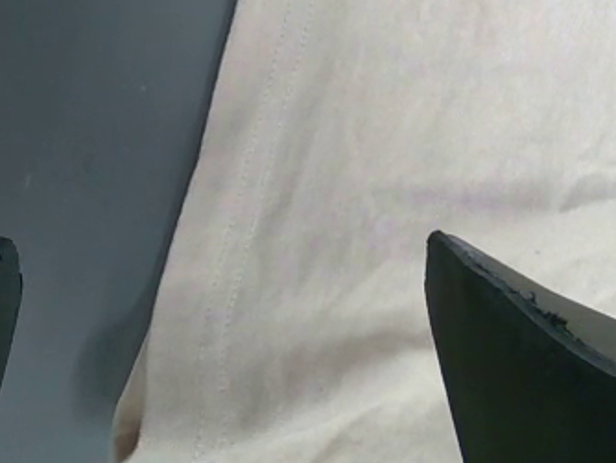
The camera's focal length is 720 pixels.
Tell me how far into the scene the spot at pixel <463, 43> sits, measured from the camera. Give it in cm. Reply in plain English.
Close to 22.4 cm.
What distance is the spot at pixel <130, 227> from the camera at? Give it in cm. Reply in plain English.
Roughly 19.5 cm from the viewpoint.
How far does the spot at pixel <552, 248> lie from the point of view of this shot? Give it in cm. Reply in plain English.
I'd say 24.7 cm.
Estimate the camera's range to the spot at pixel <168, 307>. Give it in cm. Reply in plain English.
Maybe 20.0 cm.
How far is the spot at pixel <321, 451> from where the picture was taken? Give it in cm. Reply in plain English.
Around 22.1 cm.
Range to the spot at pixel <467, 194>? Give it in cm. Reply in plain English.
Its depth is about 23.2 cm.
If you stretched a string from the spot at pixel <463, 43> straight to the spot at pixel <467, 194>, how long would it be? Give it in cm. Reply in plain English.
Close to 4.7 cm.
